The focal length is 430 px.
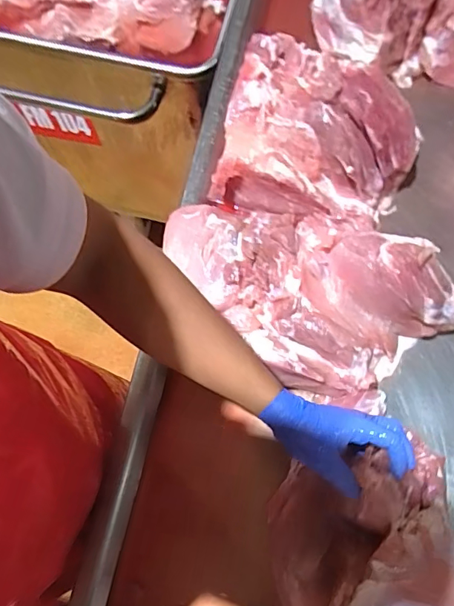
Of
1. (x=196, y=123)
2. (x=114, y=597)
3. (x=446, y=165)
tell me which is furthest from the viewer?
(x=196, y=123)

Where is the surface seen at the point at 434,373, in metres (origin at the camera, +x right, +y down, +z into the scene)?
(0.273, 0.101, 0.545)

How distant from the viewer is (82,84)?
1.04m

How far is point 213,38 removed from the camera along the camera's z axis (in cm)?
102.5

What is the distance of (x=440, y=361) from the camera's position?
0.55m

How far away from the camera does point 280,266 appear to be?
1.809 feet

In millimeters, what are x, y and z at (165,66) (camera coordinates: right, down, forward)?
(-101, -384, 948)

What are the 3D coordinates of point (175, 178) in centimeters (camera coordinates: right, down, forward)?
(-11.0, -25.0, 115.9)

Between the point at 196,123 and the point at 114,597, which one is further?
the point at 196,123

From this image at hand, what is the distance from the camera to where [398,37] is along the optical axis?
2.299 ft

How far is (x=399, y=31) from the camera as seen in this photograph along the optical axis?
0.70 metres

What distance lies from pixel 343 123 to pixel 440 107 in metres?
0.22

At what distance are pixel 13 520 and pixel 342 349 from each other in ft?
1.24

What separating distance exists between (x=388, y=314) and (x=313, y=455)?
0.709 feet

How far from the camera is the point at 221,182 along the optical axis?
2.037ft

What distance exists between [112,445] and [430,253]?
0.44 m

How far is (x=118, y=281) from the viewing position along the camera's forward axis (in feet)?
1.31

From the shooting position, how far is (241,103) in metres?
0.63

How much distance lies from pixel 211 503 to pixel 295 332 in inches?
9.43

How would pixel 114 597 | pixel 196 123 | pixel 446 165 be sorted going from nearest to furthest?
pixel 114 597
pixel 446 165
pixel 196 123

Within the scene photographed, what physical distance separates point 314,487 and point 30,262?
14.56 inches

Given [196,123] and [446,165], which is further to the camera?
[196,123]
